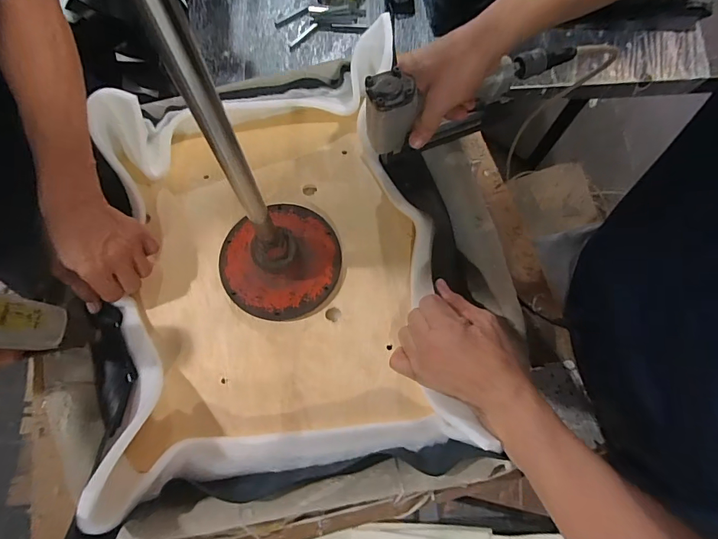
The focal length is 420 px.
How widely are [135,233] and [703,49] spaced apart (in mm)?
1338

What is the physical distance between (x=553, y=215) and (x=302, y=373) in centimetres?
122.5

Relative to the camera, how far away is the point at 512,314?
474mm

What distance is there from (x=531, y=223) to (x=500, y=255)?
1021 millimetres

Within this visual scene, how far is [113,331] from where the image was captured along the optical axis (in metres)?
0.474

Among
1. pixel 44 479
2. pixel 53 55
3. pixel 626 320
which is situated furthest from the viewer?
pixel 44 479

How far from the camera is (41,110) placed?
41.3 cm

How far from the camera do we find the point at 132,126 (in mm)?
513

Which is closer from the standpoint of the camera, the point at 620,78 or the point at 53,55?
the point at 53,55

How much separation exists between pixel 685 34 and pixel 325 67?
1026mm

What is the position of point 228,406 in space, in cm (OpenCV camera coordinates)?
(-14.7, 15.2, 46.7)

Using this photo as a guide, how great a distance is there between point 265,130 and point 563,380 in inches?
20.00

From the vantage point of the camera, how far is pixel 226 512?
41.5 cm

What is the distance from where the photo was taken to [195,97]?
0.233m

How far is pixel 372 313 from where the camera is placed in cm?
49.5

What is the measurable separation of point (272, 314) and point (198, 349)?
0.093 meters

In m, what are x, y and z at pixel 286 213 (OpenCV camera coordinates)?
(-0.093, -0.072, 0.518)

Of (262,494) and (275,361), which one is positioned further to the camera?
(275,361)

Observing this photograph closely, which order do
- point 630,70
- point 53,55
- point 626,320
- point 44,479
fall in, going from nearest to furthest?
point 626,320, point 53,55, point 44,479, point 630,70

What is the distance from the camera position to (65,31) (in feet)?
1.352

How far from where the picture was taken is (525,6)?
36.2 cm

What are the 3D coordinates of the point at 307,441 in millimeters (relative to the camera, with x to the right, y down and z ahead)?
(-56, 182, 451)

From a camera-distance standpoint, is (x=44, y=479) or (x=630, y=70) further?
(x=630, y=70)
